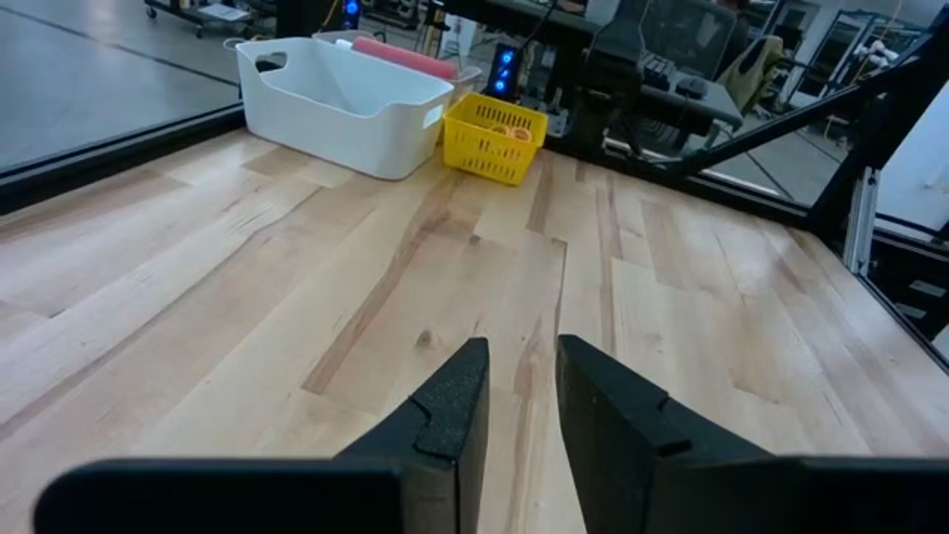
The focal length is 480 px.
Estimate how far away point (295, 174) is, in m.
0.447
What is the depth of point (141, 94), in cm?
255.1
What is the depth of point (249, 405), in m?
0.237
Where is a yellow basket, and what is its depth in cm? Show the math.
Location: (485, 153)
Opposite edges: (446, 124), (535, 152)
Apparent size = √((535 − 446)² + (152 − 124)²) = 93 px
Actual size ≈ 10.1 cm
Distance from the camera = focal length × actual size / apparent size = 480 × 10.1 / 93 = 52.1 cm
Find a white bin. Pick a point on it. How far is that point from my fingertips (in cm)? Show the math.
Where the fingertips would meet: at (523, 356), depth ≈ 11.0 cm
White bin: at (353, 119), depth ≈ 45.0 cm
Forward = object depth − fingertip depth = 45.0 − 11.0 = 34.0 cm
Right of the fingertips ≈ -12.8 cm
Down from the fingertips ≈ -16.3 cm
Straight-line distance = √(forward² + right² + down²) = √(34.0² + (-12.8)² + (-16.3)²) = 39.8 cm
